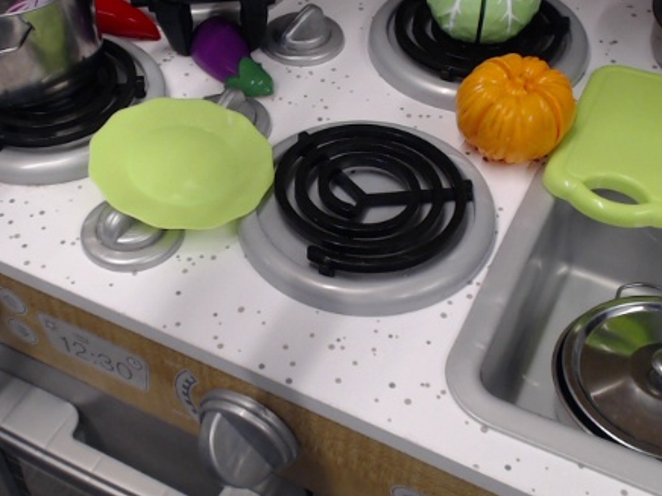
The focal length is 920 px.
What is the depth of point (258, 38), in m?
0.580
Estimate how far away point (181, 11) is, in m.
0.570
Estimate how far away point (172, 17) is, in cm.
56.0
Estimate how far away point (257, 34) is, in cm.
57.6
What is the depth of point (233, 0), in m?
0.563
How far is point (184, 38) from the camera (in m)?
0.577
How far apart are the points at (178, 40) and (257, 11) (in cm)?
5.6
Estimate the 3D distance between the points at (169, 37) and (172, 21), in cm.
1.4
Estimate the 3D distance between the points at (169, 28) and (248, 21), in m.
0.049
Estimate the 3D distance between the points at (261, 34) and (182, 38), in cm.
4.9
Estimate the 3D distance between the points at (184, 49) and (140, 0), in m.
0.043
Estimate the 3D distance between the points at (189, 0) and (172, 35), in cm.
2.5
